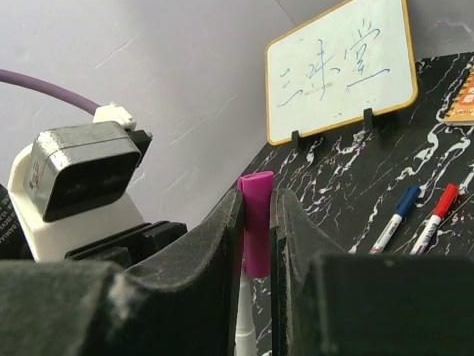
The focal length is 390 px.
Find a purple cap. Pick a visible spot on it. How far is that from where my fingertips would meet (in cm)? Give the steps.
Where the fingertips would meet: pixel (259, 197), depth ≈ 14.9 cm
Purple cap: pixel (256, 186), depth ≈ 14.4 cm
Ahead = object depth - fingertip depth = 14.4 - 14.9 = -0.5 cm
Right of the fingertips ≈ -0.1 cm
Down from the fingertips ≈ -0.4 cm
Straight-line distance = √(ahead² + right² + down²) = √((-0.5)² + (-0.1)² + (-0.4)²) = 0.6 cm
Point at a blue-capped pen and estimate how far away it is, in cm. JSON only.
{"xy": [410, 198], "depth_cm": 43.9}
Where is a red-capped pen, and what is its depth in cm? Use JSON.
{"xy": [450, 194], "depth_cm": 40.4}
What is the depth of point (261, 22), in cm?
82.2
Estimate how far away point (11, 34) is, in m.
0.611
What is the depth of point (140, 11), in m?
0.703
